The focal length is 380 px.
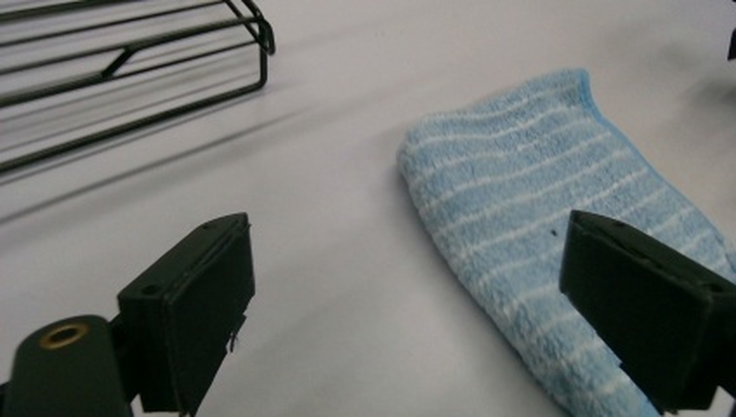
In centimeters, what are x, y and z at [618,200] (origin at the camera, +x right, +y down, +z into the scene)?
(13.8, -0.4, 20.4)

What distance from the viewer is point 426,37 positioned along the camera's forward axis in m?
0.275

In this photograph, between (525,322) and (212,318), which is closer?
(212,318)

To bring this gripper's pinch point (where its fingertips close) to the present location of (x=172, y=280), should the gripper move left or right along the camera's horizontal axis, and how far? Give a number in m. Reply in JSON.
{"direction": "left", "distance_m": 0.045}

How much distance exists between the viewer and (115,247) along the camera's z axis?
0.155 m

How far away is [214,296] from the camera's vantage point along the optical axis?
7.6 cm

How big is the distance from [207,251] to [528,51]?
0.296m

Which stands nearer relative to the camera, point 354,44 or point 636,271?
point 636,271

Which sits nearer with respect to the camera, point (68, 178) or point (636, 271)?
point (636, 271)

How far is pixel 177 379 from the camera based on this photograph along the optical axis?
0.213 feet

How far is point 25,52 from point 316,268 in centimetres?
19.7

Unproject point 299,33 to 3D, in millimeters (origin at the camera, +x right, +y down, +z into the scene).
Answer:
(-45, -116, 251)

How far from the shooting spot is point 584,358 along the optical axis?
0.481 feet

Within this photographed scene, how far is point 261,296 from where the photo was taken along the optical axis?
15.5cm

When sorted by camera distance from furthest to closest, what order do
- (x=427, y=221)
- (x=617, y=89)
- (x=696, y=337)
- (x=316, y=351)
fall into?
(x=617, y=89)
(x=427, y=221)
(x=316, y=351)
(x=696, y=337)

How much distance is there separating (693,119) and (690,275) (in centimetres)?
29.6

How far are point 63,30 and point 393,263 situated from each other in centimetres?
22.8

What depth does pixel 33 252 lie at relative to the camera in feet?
0.484

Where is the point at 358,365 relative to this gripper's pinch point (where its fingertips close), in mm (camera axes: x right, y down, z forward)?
(-14, 55, 35)

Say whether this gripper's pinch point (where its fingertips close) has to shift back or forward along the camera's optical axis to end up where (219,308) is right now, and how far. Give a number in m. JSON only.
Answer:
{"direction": "back", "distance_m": 0.034}

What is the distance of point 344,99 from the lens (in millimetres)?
225

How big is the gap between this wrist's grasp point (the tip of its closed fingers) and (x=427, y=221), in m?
0.070

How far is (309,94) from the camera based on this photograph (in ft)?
0.729

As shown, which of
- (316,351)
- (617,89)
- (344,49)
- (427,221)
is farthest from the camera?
(617,89)

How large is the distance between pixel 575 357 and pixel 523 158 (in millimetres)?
104

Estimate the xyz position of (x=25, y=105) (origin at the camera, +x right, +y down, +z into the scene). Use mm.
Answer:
(-169, -51, 184)

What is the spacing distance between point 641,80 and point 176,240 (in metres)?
0.350
